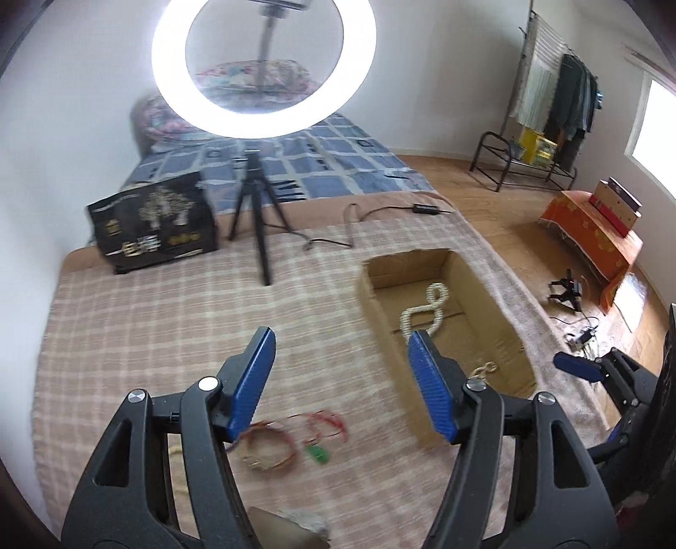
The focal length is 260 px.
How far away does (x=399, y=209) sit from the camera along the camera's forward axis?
0.574 metres

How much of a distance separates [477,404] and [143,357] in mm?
382

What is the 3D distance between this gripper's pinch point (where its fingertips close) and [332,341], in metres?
0.211

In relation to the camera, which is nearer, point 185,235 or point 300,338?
point 300,338

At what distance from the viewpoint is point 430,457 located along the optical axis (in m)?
0.227

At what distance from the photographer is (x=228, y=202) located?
0.556 m

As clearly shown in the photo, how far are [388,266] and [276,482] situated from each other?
0.319 m

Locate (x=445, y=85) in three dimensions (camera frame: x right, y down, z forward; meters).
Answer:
(0.747, -1.277, 1.393)

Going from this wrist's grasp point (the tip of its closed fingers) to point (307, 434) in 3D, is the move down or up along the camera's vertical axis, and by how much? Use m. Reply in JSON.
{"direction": "down", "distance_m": 0.149}

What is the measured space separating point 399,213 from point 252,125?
378mm

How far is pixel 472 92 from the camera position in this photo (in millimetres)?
1457

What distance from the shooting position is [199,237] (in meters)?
0.394

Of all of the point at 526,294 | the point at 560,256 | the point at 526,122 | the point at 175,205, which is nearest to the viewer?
the point at 175,205

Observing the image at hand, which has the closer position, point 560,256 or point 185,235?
point 185,235

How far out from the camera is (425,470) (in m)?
0.216

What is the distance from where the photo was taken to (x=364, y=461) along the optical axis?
8.84 inches

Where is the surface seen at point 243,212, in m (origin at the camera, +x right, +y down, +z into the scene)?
(-0.200, -0.114, 0.510)

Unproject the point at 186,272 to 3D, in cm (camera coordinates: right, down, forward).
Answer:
(-25.6, 1.0, 38.4)

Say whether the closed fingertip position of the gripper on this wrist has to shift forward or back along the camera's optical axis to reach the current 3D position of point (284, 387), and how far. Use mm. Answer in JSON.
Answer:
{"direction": "forward", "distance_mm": 150}

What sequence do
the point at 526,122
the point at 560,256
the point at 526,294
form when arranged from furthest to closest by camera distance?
the point at 526,122, the point at 560,256, the point at 526,294

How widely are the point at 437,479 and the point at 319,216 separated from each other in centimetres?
49.1

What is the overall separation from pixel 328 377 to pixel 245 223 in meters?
0.338

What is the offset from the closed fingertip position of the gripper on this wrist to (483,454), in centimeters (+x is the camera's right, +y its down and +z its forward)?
(3.5, 1.1, -8.7)

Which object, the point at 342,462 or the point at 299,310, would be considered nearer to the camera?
the point at 342,462

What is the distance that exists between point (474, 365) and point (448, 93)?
1.882m

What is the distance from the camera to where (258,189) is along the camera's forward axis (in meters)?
0.348

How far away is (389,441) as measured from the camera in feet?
0.795
